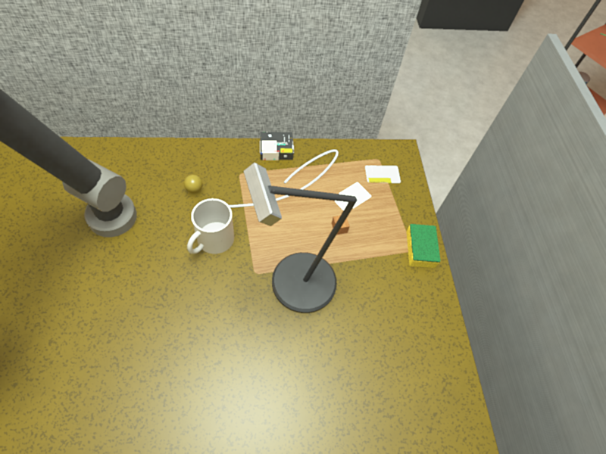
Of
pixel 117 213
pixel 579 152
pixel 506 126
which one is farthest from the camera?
pixel 506 126

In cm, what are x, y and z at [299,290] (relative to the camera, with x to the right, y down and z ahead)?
(-0.7, 13.5, 91.3)

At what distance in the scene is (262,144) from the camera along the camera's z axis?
43.38 inches

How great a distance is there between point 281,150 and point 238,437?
0.657 metres

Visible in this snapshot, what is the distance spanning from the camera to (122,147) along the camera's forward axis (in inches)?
43.22

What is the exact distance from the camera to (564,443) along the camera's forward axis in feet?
2.984

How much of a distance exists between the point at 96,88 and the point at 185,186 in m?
0.598

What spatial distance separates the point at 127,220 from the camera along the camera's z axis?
3.125 ft

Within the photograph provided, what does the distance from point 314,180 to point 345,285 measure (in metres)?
0.288

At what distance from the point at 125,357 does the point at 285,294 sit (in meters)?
0.333

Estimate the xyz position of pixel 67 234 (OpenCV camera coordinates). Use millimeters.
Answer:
(-522, 18, 959)

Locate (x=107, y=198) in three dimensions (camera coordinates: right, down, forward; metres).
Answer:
(-0.391, -0.057, 0.867)

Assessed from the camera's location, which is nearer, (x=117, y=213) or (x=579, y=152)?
(x=579, y=152)

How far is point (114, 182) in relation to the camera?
86.3cm

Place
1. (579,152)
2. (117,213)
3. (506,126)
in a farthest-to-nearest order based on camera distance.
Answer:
(506,126) → (117,213) → (579,152)

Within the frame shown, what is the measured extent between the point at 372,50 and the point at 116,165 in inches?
31.45

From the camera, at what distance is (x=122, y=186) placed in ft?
2.931

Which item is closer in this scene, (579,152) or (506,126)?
(579,152)

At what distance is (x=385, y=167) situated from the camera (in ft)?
3.711

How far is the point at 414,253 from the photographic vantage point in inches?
37.97

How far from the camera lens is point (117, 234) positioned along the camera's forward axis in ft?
3.144

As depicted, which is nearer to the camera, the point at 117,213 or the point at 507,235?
the point at 117,213

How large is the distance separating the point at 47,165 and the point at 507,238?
1034mm
